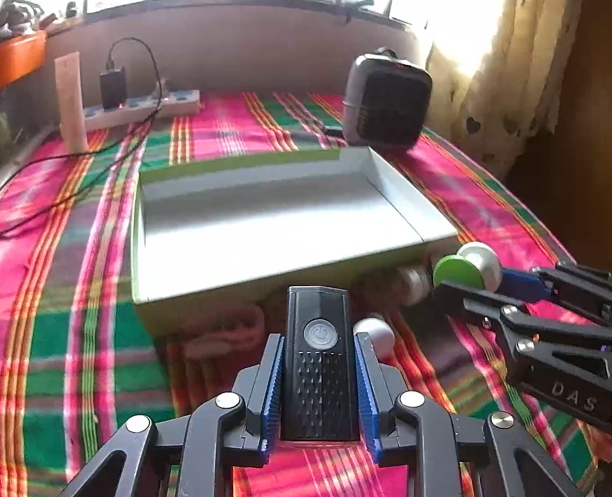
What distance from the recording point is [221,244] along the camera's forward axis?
0.738 ft

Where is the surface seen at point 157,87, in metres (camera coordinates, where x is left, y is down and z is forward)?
(0.256, -0.280, 0.420)

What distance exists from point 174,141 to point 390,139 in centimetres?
28.6

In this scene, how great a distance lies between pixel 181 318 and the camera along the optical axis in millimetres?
162

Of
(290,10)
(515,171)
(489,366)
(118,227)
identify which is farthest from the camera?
(515,171)

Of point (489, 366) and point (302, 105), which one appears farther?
point (302, 105)

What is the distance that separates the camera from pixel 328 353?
0.10m

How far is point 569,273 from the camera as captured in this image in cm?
13.2

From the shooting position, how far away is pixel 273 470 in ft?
0.39

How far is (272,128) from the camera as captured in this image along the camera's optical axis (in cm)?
40.9

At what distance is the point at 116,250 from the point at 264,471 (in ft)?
0.63

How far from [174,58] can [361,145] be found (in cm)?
42.7

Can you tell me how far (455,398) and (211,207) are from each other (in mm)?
242

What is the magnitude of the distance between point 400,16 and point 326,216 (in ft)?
2.30

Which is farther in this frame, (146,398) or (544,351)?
(146,398)

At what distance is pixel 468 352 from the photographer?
184 mm

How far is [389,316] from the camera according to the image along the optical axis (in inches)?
7.89

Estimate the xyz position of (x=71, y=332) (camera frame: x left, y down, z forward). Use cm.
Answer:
(15.9, 5.3, 15.1)

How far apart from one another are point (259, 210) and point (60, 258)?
0.604ft

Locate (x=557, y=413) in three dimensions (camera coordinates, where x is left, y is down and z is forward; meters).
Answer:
(-0.194, 0.124, 0.144)

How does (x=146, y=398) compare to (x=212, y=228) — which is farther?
(x=212, y=228)

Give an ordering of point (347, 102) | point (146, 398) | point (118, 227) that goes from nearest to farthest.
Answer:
1. point (146, 398)
2. point (118, 227)
3. point (347, 102)

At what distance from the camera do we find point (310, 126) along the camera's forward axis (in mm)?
437
